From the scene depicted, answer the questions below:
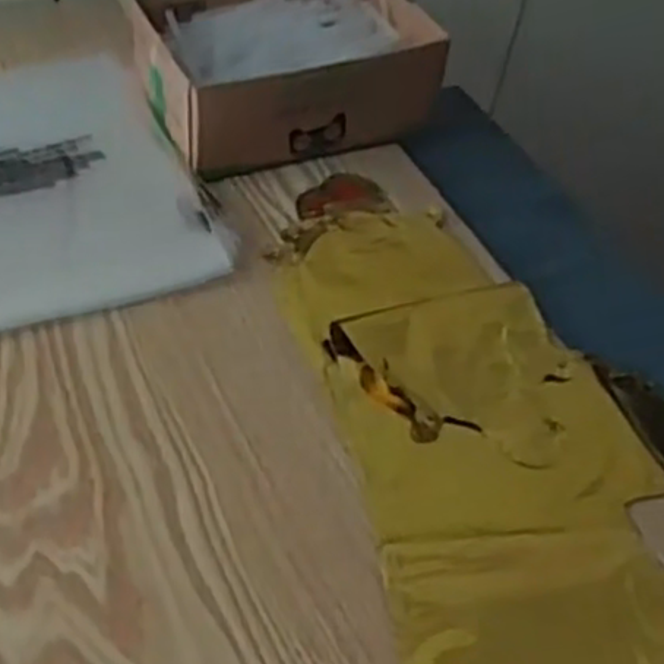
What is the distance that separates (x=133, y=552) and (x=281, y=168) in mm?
311

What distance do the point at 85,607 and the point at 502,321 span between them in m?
0.28

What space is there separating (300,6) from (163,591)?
0.45 meters

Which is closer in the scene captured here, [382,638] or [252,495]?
[382,638]

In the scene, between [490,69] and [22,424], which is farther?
[490,69]

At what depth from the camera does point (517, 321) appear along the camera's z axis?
590 mm

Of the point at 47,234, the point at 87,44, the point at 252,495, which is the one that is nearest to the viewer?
the point at 252,495

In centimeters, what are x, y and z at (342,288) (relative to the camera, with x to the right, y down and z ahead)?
(0.5, -2.6, 61.2)

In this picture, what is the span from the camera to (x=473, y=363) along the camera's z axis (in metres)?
0.57

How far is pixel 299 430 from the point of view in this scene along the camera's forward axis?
1.727ft

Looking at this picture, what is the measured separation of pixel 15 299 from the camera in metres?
0.57

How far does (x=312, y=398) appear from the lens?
54.3 centimetres

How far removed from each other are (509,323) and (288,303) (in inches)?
5.00

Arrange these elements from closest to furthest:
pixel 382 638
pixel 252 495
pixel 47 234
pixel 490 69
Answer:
1. pixel 382 638
2. pixel 252 495
3. pixel 47 234
4. pixel 490 69

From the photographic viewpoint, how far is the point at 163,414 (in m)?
0.53

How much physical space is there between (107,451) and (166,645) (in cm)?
11.3

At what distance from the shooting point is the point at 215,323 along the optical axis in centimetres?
57.5

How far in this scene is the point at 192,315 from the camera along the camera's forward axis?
579mm

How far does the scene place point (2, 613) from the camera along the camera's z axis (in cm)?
43.4

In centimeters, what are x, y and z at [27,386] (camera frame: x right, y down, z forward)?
(-16.5, 3.0, 52.7)

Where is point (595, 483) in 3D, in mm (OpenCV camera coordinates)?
(133, 78, 528)

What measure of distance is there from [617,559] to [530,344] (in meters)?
0.14
